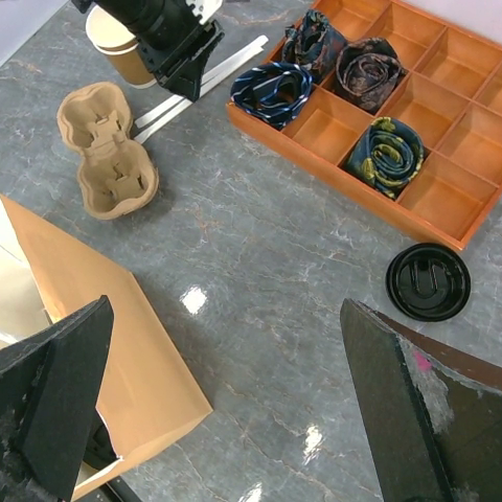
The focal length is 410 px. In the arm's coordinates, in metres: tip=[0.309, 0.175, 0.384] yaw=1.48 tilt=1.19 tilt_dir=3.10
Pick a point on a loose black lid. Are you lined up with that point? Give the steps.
Loose black lid: pixel (428, 280)
Going straight down, the gripper lands at: (273, 362)
Error right in the image ≈ 0.186 m
Error up in the image ≈ 0.086 m
Image right, in the arm's axes = (cos(yaw), sin(yaw)) = (cos(1.48), sin(1.48)) = (0.091, 0.996)
Image up, in the arm's axes = (-sin(yaw), cos(yaw)) = (-0.996, 0.091)
Move = error right · image right + error up · image up = 0.186 · (0.091, 0.996) + 0.086 · (-0.996, 0.091) = (-0.069, 0.193) m
Goal = tip + move = (0.309, 0.175) + (-0.069, 0.193) = (0.240, 0.368) m
Length of the move = √((-0.069)² + 0.193²) = 0.205 m
Lined up (within 0.02 m)? 0.205 ≥ 0.02, so no
